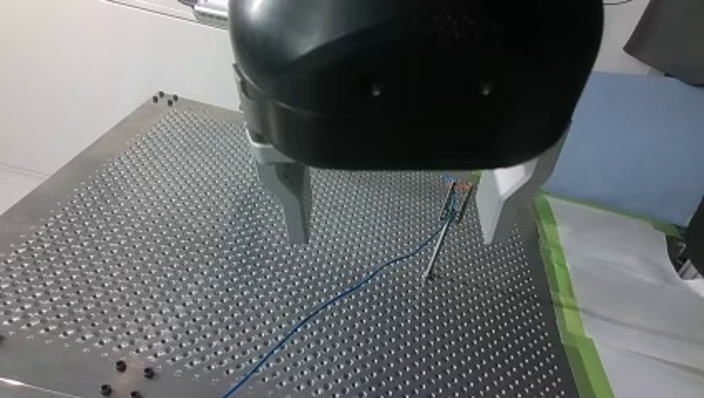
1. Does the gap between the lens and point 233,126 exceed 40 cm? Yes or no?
yes
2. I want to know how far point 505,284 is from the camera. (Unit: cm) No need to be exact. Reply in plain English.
Looking through the camera, point 505,284 is about 79 cm away.
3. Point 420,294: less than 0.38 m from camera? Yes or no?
no
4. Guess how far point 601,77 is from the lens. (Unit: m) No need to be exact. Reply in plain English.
Along the camera's viewing axis, point 601,77 is 1.42 m out.
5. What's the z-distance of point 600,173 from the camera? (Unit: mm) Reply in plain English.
From where the picture was taken, point 600,173 is about 1252 mm away.
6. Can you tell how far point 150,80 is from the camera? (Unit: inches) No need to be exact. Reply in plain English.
From where the picture was taken, point 150,80 is about 61 in away.
